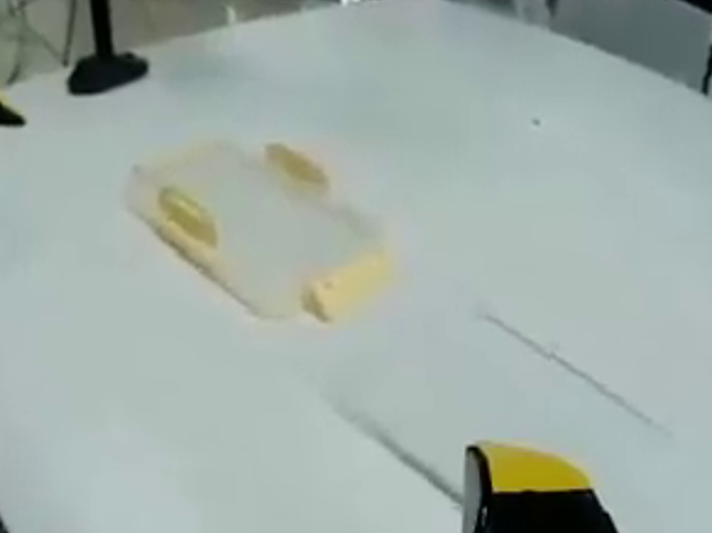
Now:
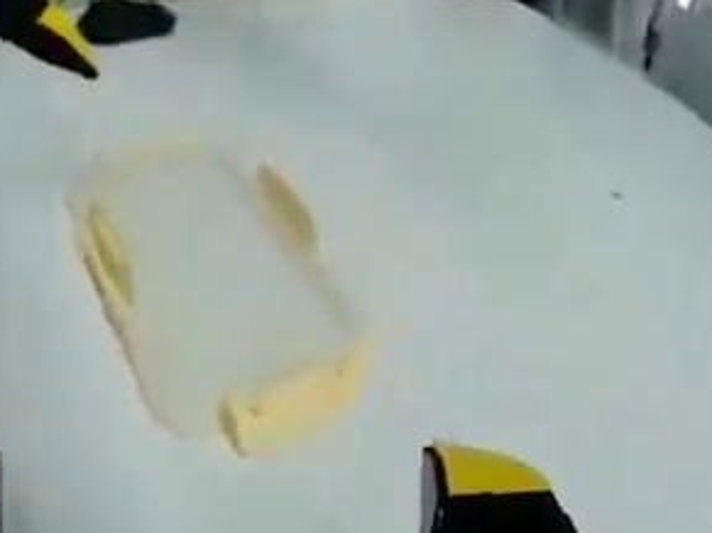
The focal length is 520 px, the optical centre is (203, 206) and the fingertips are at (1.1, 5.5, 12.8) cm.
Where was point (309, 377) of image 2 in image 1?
[359, 265]
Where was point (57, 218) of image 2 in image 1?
[119, 212]
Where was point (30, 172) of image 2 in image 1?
[86, 189]
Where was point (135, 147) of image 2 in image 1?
[164, 156]
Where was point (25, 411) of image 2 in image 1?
[152, 331]
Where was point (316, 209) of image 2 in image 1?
[326, 165]
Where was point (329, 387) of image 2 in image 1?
[375, 270]
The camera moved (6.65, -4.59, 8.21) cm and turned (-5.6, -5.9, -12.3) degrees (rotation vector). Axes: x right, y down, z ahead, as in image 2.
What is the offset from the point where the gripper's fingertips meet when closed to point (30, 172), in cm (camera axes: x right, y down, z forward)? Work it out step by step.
In image 1: (86, 189)
Lens distortion: small
With the camera's turn undone = (86, 189) rotated by (5.6, 5.9, 12.3) degrees = (152, 120)
Parallax in x = 152 - 30 = 122 px
Pixels from centre = 152 - 203 = -51 px
Depth = (focal length * move right - pixels from centre * move ahead) / parallax = (520 * 6.65 - (-51) * 8.21) / 122 = (3458 - (-418.71)) / 122 = 3876.71 / 122 = 31.8 cm
Right of the camera ≈ -11.0 cm
Down from the camera ≈ -2.2 cm
Offset = (right, down, depth) - fingertips = (-11.0, -2.2, 31.8) - (1.1, 5.5, 12.8) = (-12.1, -7.7, 19.0) cm
Between the fingers? no
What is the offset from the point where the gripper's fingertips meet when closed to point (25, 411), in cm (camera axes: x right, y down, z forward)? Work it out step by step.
In image 1: (152, 331)
Lens distortion: too large to triangulate
Depth ≈ 19.0 cm
Right of the camera ≈ -7.2 cm
Down from the camera ≈ 8.3 cm
Offset = (right, down, depth) - fingertips = (-7.2, 8.3, 19.0) - (1.1, 5.5, 12.8) = (-8.3, 2.8, 6.2) cm
Between the fingers? no
